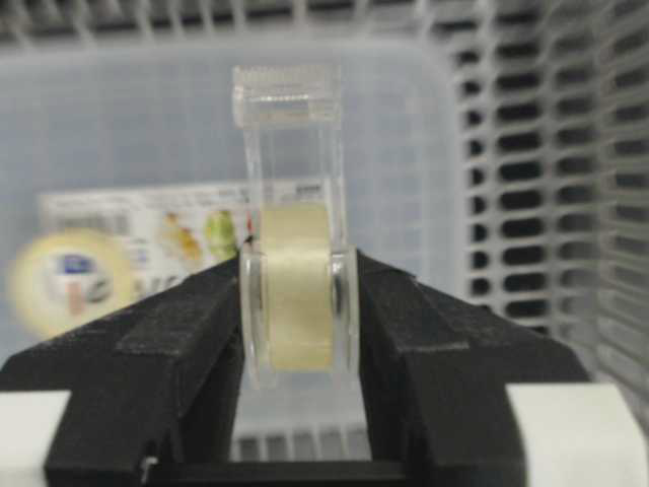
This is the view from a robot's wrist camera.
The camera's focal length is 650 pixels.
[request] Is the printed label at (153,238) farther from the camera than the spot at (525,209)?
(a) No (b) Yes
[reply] a
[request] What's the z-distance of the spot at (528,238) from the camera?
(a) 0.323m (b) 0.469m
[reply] a
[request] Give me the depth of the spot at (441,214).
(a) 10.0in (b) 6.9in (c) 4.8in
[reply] a
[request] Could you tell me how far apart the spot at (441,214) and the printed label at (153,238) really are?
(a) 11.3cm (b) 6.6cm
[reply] a
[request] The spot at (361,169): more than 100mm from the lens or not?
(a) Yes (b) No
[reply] a
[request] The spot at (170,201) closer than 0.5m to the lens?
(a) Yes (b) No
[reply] a
